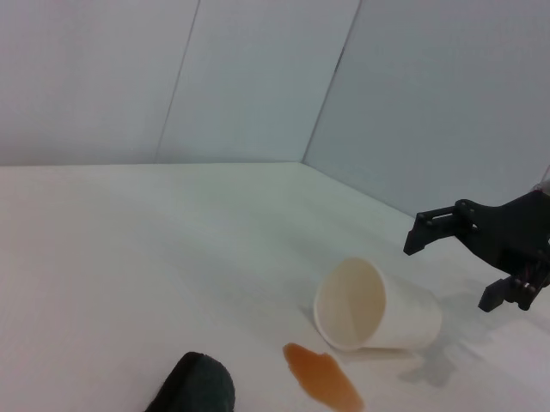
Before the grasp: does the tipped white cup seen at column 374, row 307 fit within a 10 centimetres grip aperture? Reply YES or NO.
YES
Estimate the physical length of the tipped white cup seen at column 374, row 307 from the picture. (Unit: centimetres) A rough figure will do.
Roughly 10 centimetres.
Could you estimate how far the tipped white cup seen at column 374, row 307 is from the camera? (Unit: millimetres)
The depth is 399 millimetres.
